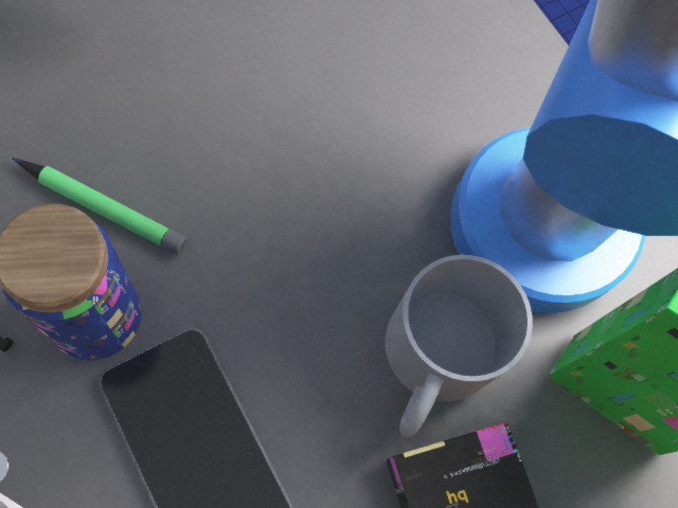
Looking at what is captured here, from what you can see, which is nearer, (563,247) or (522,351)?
(522,351)

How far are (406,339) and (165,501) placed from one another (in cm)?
18.5

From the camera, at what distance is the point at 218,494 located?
0.526 meters

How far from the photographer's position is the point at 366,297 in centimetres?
58.6

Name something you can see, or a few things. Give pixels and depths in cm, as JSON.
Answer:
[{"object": "bolt", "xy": [3, 342], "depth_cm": 54.4}, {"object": "marker", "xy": [106, 206], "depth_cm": 57.6}, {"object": "box", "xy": [672, 360], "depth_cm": 44.8}]

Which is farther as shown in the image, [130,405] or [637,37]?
[130,405]

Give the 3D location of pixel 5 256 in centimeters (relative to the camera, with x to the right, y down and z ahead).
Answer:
(-17.8, 0.1, 43.6)

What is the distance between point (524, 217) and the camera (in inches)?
21.31

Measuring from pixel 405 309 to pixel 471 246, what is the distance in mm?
93

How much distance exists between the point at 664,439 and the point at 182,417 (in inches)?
12.27

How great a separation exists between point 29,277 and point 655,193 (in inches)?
12.70

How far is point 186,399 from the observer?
0.543 metres

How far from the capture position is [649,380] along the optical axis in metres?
0.484

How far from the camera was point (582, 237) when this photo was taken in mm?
526

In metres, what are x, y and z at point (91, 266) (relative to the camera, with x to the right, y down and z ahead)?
(-0.132, 0.007, 0.438)

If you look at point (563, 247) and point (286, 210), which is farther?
point (286, 210)

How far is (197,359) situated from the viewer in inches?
21.76

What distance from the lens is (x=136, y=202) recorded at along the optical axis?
59.4 cm
